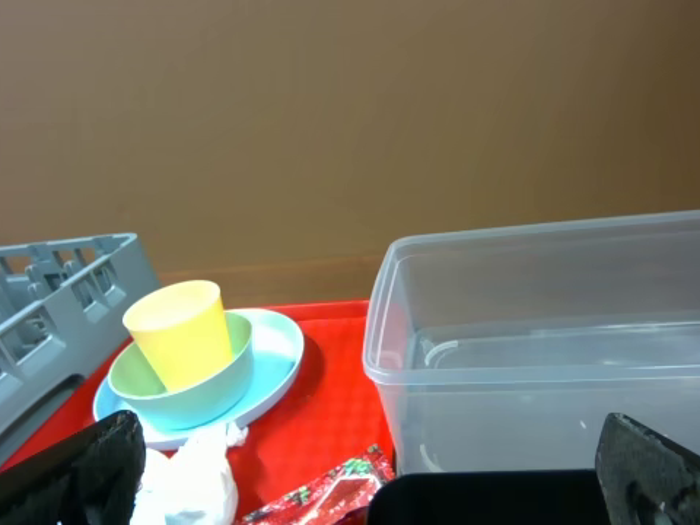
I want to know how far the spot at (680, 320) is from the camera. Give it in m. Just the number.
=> 0.375
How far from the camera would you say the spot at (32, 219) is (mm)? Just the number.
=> 725
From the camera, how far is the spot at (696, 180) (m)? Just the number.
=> 0.522
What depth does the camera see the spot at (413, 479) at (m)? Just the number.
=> 0.252
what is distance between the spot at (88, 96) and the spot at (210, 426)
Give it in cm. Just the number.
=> 49.7
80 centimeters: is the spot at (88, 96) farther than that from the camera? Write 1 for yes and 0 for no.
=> 0
